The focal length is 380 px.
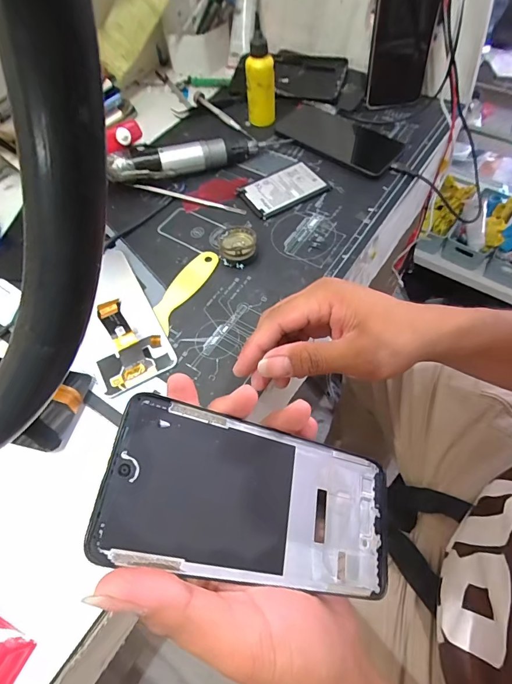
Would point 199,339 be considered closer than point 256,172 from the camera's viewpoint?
Yes

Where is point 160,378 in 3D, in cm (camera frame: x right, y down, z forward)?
(-8.6, 3.3, 34.4)

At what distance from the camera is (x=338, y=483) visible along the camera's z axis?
22.5 cm

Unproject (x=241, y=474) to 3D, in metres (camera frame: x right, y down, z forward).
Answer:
(-0.007, 0.069, 0.199)

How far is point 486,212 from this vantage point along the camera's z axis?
3.262 ft

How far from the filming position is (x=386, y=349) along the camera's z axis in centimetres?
25.5

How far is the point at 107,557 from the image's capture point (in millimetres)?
158

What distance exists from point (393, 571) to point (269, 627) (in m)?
0.345

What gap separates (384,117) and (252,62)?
0.620ft

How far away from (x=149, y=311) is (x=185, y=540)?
0.248 meters

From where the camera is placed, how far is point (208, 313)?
0.379 m

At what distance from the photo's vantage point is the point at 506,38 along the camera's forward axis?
1.008 m

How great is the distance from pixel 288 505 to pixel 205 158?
0.407 meters

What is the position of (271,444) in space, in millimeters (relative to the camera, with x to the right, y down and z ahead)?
(9, 57, 212)

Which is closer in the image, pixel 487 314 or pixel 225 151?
pixel 487 314

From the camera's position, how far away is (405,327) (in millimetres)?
264

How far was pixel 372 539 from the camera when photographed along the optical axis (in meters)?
0.221

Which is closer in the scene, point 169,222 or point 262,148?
point 169,222

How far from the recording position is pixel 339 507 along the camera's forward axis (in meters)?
0.220

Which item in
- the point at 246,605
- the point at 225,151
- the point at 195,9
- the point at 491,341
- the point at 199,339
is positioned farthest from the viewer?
the point at 195,9

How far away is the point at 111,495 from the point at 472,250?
3.333 ft

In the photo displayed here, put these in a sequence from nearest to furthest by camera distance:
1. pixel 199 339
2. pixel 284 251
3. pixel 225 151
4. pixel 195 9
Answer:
pixel 199 339, pixel 284 251, pixel 225 151, pixel 195 9

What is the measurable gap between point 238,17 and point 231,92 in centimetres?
9.7
